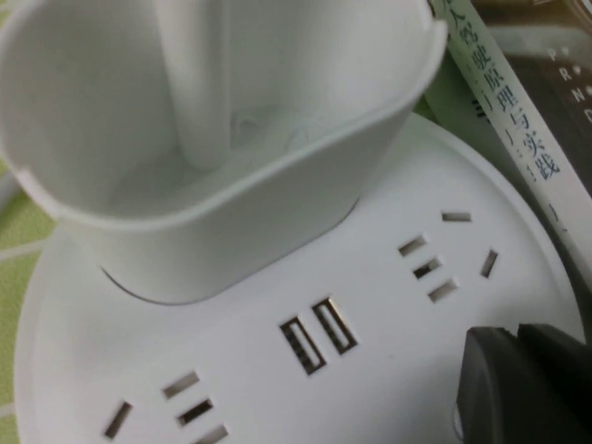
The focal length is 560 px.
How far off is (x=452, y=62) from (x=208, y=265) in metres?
0.112

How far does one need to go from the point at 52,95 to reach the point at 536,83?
0.114 m

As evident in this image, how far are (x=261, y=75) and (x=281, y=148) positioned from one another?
20mm

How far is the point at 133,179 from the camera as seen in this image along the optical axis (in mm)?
132

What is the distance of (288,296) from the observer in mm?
127

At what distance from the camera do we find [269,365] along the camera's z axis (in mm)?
122

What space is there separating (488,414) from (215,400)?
5.5cm

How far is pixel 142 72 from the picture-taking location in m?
0.103

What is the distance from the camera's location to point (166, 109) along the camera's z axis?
0.119 m

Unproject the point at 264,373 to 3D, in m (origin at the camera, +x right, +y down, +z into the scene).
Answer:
(-0.007, 0.033, 0.122)

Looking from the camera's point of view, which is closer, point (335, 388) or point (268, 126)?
point (335, 388)

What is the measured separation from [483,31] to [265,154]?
0.214 feet

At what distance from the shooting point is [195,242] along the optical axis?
84mm

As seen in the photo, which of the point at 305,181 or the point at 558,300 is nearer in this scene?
the point at 305,181

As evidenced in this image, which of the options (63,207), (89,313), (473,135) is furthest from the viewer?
(473,135)

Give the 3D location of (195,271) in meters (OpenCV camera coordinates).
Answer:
(-0.018, 0.009, 0.099)

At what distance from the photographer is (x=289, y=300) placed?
5.01 inches

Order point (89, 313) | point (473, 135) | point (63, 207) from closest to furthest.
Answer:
point (63, 207) < point (89, 313) < point (473, 135)

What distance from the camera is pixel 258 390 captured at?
12.0cm

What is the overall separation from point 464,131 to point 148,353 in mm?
112

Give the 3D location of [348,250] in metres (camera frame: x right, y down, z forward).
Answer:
(0.012, 0.007, 0.133)

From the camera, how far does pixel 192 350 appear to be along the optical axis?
0.399 ft

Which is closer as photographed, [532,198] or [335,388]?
[335,388]
